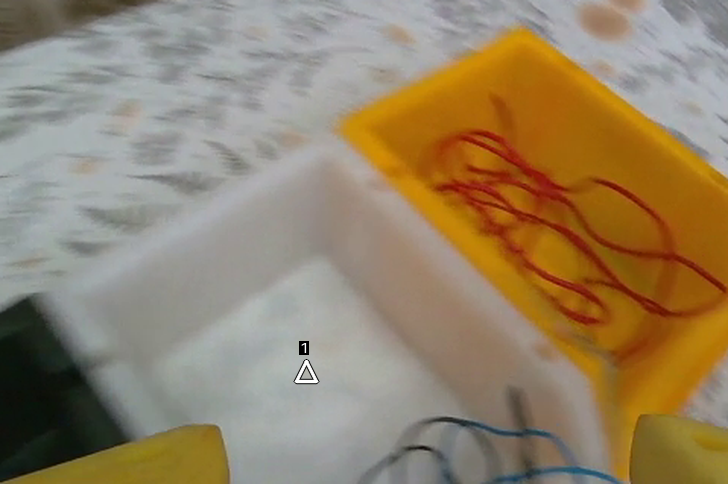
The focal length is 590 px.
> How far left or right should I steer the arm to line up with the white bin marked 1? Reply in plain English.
The left/right gap between the gripper fingers and the white bin marked 1 measures 5.1 cm to the left.
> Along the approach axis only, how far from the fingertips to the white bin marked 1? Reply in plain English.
Along the gripper's pointing direction, the white bin marked 1 lies ahead of the fingertips by 14.2 cm.
